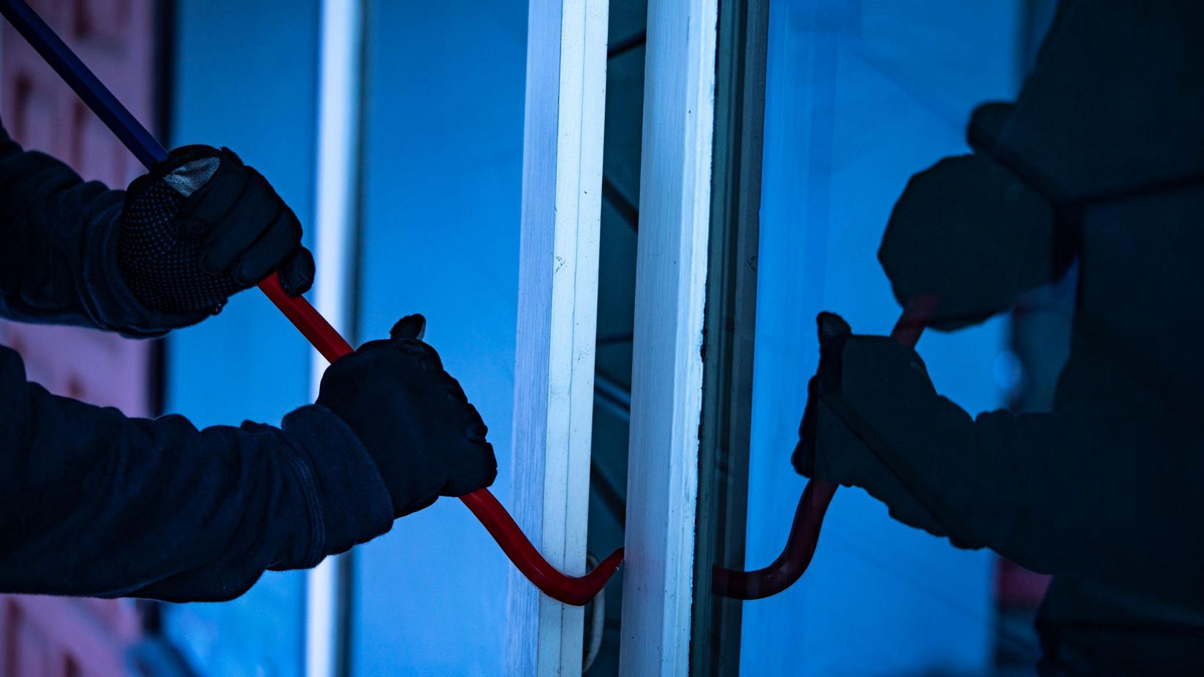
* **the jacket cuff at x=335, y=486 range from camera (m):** 0.585
